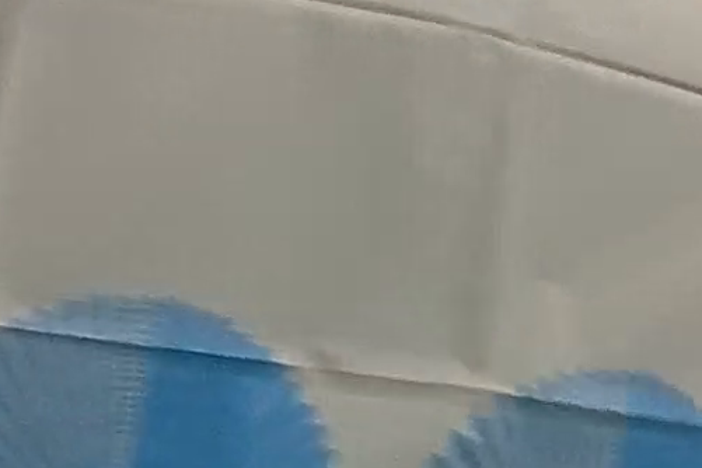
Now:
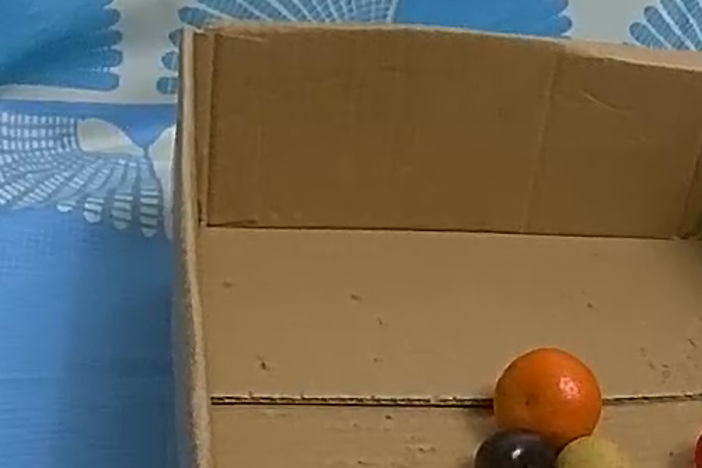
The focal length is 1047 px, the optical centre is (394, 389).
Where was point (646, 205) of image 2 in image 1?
out of view
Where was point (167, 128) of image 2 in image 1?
out of view
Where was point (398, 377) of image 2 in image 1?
out of view
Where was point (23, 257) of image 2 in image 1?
out of view
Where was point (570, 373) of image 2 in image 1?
out of view
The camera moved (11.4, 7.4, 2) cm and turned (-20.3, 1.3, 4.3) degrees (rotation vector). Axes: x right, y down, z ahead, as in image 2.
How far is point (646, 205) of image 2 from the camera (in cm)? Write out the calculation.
In image 1: out of view, so can't triangulate
Depth ~ 51.6 cm
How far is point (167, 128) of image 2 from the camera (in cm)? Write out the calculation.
In image 1: out of view, so can't triangulate
Depth ~ 63.0 cm
